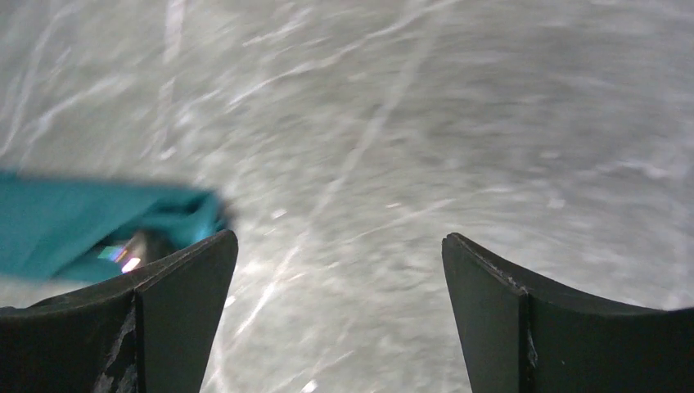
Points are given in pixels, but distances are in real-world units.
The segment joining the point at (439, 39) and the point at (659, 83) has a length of 167 millimeters.
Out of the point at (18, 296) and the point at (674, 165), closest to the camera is the point at (674, 165).
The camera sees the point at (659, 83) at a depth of 264 millimeters.
